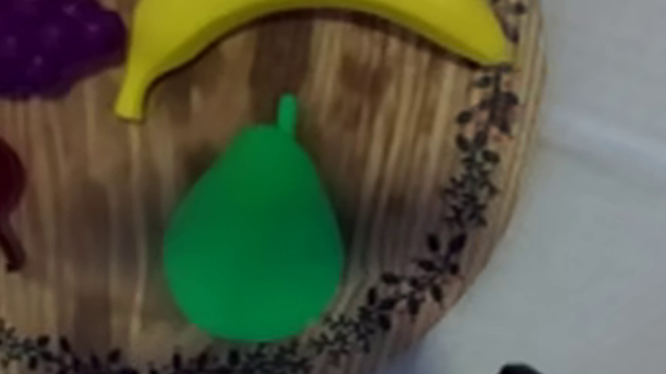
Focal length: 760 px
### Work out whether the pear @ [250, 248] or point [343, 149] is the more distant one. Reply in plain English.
Point [343, 149] is the farther one.

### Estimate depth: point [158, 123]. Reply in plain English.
The camera is 331 millimeters from point [158, 123].

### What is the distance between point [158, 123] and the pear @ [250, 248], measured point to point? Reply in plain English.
Roughly 86 millimeters in a straight line.

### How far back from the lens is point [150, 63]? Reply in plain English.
I'd say 305 millimeters.

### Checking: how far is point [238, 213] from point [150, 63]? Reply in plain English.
About 77 millimeters, straight-line.

